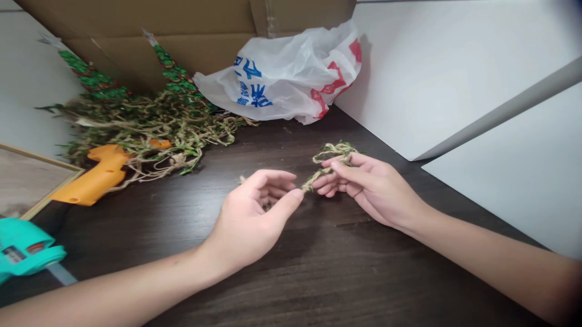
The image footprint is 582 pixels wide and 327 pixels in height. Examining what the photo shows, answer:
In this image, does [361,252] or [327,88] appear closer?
[361,252]

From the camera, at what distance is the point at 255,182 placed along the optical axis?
0.519 feet

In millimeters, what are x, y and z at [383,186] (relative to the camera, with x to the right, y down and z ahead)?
(100, 30, 147)

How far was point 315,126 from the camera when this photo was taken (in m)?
0.36

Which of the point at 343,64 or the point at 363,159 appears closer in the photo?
the point at 363,159

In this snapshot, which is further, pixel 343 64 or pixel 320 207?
pixel 343 64

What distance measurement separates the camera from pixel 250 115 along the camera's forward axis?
340 mm

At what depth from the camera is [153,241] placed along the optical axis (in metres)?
0.19

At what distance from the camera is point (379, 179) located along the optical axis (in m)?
0.15

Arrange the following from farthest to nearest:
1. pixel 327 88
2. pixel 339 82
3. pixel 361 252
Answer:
1. pixel 327 88
2. pixel 339 82
3. pixel 361 252

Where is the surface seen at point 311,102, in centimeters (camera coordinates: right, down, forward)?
(5.4, -17.3, 30.6)

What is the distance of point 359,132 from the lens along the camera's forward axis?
34.3 cm

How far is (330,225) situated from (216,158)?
253mm

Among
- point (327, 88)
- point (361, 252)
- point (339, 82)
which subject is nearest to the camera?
point (361, 252)

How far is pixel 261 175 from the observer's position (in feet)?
0.55

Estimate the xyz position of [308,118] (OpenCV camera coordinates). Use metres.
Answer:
(0.054, -0.145, 0.346)

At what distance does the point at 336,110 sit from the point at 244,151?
31.0 centimetres

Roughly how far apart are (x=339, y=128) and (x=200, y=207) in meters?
0.36

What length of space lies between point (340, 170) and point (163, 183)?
0.29m

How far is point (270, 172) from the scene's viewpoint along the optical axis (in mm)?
175

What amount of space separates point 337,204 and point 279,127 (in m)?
0.26

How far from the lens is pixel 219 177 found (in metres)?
0.26

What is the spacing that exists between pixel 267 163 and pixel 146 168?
0.756 feet
